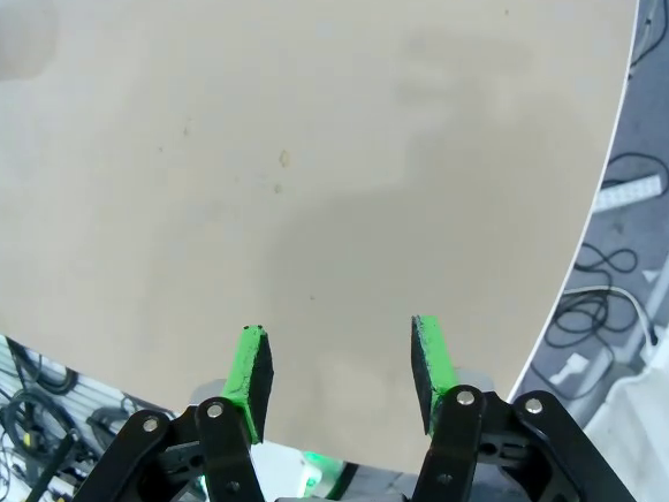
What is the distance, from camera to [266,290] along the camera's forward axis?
12.83 inches

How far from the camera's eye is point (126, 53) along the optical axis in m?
0.268

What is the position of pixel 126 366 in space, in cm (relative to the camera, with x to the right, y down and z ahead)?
(-21.7, 12.1, 38.8)

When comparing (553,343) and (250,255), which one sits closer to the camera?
(250,255)

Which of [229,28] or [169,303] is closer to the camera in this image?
[229,28]

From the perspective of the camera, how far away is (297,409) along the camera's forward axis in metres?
0.371

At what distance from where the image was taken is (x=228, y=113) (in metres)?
0.276

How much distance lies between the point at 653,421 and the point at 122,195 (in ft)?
5.022

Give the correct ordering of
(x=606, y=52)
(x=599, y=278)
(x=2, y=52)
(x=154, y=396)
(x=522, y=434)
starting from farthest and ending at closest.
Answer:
(x=599, y=278) > (x=154, y=396) > (x=2, y=52) > (x=606, y=52) > (x=522, y=434)

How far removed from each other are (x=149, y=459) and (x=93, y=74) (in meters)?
0.310

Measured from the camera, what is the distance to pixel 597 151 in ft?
0.810

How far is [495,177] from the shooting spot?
267mm

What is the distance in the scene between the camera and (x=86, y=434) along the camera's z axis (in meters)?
0.684

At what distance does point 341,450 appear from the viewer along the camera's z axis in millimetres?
386

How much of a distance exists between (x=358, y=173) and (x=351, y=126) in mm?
33

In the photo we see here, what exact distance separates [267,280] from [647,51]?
4.263 ft

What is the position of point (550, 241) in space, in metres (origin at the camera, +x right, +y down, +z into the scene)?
(0.158, -0.007, 0.277)

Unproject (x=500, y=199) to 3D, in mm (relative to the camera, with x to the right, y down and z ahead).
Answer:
(114, -35, 272)

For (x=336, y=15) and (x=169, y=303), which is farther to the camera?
(x=169, y=303)

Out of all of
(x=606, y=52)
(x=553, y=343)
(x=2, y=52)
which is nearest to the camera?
(x=606, y=52)

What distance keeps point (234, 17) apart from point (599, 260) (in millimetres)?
1287

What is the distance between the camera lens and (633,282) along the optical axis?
3.761ft

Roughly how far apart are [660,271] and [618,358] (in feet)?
1.187
